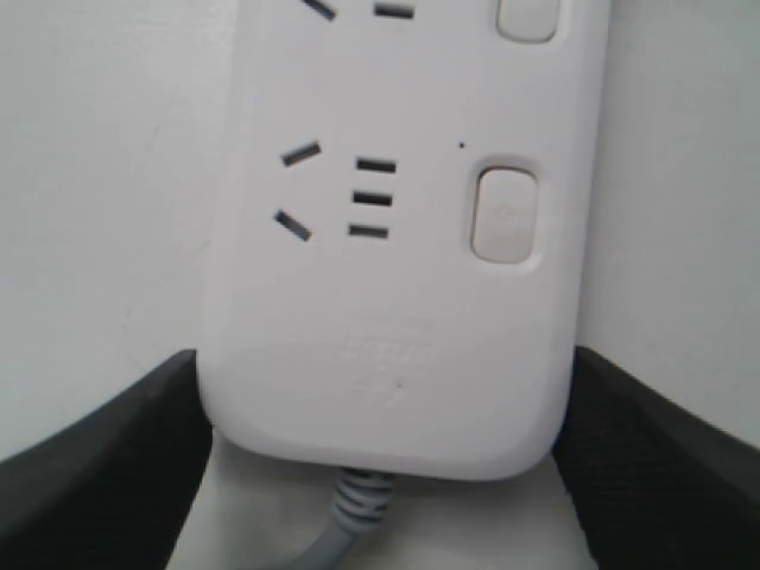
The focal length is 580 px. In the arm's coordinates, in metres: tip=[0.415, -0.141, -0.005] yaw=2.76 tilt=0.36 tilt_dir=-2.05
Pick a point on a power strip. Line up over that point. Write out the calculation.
Power strip: pixel (392, 309)
Going straight down, the gripper lands at: (385, 414)
Gap right in the image ≈ 0.001 m
Gap up in the image ≈ 0.023 m
Image right, in the arm's axes = (cos(yaw), sin(yaw)) = (cos(2.76), sin(2.76)) = (-0.928, 0.372)
Image up, in the arm's axes = (-sin(yaw), cos(yaw)) = (-0.372, -0.928)
Move = gap right × image right + gap up × image up = 0.001 × (-0.928, 0.372) + 0.023 × (-0.372, -0.928) = (-0.009, -0.021) m
New position = tip + move = (0.415, -0.141) + (-0.009, -0.021) = (0.406, -0.162) m
Length of the move = √((-0.009)² + (-0.021)²) = 0.023 m
Lined up before moving (within 0.02 m)? 0.023 ≥ 0.02, so no
